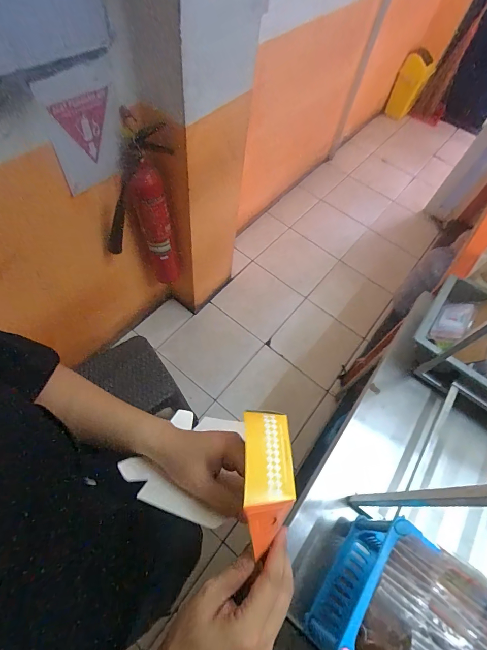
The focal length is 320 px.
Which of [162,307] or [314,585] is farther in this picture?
[162,307]

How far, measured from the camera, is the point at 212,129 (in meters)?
0.949

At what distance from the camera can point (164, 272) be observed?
1.449m

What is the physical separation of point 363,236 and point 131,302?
149.4 cm

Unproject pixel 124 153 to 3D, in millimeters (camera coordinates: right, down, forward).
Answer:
(-375, -542, 1024)

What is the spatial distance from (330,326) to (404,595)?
143.5 cm

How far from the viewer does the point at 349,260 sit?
2.068 meters

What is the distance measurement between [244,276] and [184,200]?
2.800 feet

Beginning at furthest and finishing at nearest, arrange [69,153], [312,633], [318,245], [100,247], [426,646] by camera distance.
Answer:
[318,245] → [100,247] → [69,153] → [312,633] → [426,646]

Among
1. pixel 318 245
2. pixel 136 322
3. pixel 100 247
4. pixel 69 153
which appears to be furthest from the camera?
pixel 318 245

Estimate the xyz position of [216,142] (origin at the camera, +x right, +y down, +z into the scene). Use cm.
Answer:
(-8.4, -56.5, 99.8)

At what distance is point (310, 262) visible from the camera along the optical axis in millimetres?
2021

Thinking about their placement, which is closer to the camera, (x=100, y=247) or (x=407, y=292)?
(x=100, y=247)

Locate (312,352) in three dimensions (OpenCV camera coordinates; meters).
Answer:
(0.362, 0.147, 1.706)

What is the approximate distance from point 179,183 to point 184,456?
0.927 metres

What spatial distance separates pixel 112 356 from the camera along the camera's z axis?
113.7cm

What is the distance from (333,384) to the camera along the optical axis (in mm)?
1613

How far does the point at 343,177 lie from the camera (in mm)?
2366

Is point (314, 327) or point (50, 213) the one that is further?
point (314, 327)

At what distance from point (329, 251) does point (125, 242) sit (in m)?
1.322

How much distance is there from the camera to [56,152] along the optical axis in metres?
0.899

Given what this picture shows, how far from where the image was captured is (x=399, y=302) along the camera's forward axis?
1909 mm

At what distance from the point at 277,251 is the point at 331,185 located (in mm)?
735
